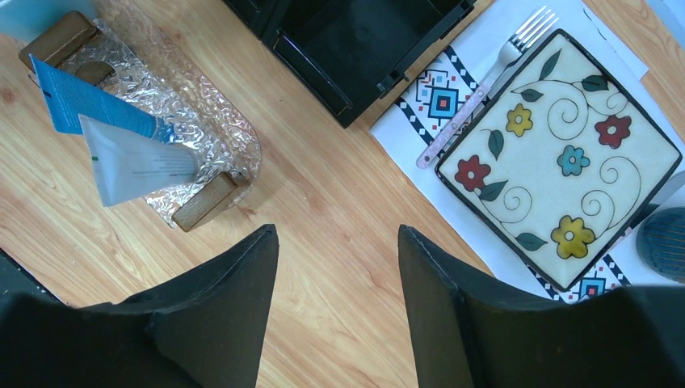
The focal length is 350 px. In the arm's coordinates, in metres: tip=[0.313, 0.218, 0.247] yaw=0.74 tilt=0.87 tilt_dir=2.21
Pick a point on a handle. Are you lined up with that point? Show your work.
Handle: at (455, 123)
Where the gripper would land if lowered straight down: (310, 206)
Gap right in the image ≈ 0.157 m
Gap up in the image ≈ 0.090 m
Image right, in the arm's axes = (cos(yaw), sin(yaw)) = (cos(0.74), sin(0.74)) = (0.738, 0.674)
Image up, in the arm's axes = (-sin(yaw), cos(yaw)) = (-0.674, 0.738)
Move = gap right · image right + gap up · image up = 0.157 · (0.738, 0.674) + 0.090 · (-0.674, 0.738) = (0.055, 0.172) m
Goal = tip + move = (0.313, 0.218) + (0.055, 0.172) = (0.368, 0.390) m
Length of the move = √(0.055² + 0.172²) = 0.181 m
Lined up (within 0.02 m)? 0.181 ≥ 0.02, so no
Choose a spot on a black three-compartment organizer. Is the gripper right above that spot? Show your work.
Black three-compartment organizer: at (348, 44)
Where the gripper would land if lowered straight down: (310, 206)
Gap right in the image ≈ 0.042 m
Gap up in the image ≈ 0.175 m
Image right, in the arm's axes = (cos(yaw), sin(yaw)) = (cos(0.74), sin(0.74)) = (0.738, 0.674)
Image up, in the arm's axes = (-sin(yaw), cos(yaw)) = (-0.674, 0.738)
Move = gap right · image right + gap up · image up = 0.042 · (0.738, 0.674) + 0.175 · (-0.674, 0.738) = (-0.087, 0.157) m
Goal = tip + move = (0.313, 0.218) + (-0.087, 0.157) = (0.226, 0.375) m
Length of the move = √((-0.087)² + 0.157²) = 0.179 m
Lined up (within 0.02 m)? 0.179 ≥ 0.02, so no
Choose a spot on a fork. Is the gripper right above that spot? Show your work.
Fork: at (540, 22)
Where the gripper would land if lowered straight down: (310, 206)
Gap right in the image ≈ 0.256 m
Gap up in the image ≈ 0.203 m
Image right, in the arm's axes = (cos(yaw), sin(yaw)) = (cos(0.74), sin(0.74)) = (0.738, 0.674)
Image up, in the arm's axes = (-sin(yaw), cos(yaw)) = (-0.674, 0.738)
Move = gap right · image right + gap up · image up = 0.256 · (0.738, 0.674) + 0.203 · (-0.674, 0.738) = (0.052, 0.322) m
Goal = tip + move = (0.313, 0.218) + (0.052, 0.322) = (0.365, 0.540) m
Length of the move = √(0.052² + 0.322²) = 0.326 m
Lined up (within 0.02 m)? 0.326 ≥ 0.02, so no
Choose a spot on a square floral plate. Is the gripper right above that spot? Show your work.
Square floral plate: at (562, 158)
Where the gripper would land if lowered straight down: (310, 206)
Gap right in the image ≈ 0.283 m
Gap up in the image ≈ 0.052 m
Image right, in the arm's axes = (cos(yaw), sin(yaw)) = (cos(0.74), sin(0.74)) = (0.738, 0.674)
Image up, in the arm's axes = (-sin(yaw), cos(yaw)) = (-0.674, 0.738)
Move = gap right · image right + gap up · image up = 0.283 · (0.738, 0.674) + 0.052 · (-0.674, 0.738) = (0.174, 0.229) m
Goal = tip + move = (0.313, 0.218) + (0.174, 0.229) = (0.487, 0.447) m
Length of the move = √(0.174² + 0.229²) = 0.288 m
Lined up (within 0.02 m)? 0.288 ≥ 0.02, so no
